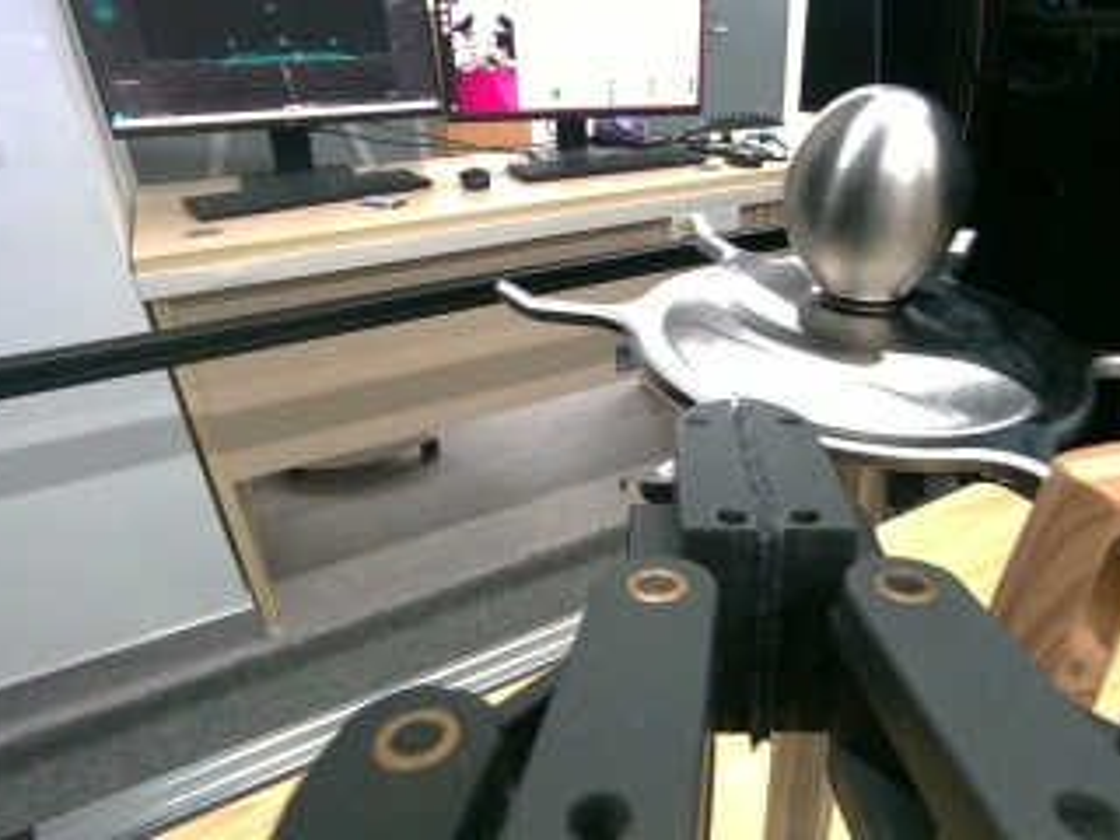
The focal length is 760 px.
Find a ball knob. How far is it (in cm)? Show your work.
Position in the image: (876, 197)
Endpoints: (803, 145), (946, 240)
Span in pixels = √((946 - 803)² + (240 - 145)²) = 172 px
Actual span ≈ 2.9 cm
Distance = focal length × actual span / span in pixels = 760 × 2.9 / 172 = 12.8 cm
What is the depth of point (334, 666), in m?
1.381
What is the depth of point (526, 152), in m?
1.830
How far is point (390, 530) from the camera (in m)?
1.730
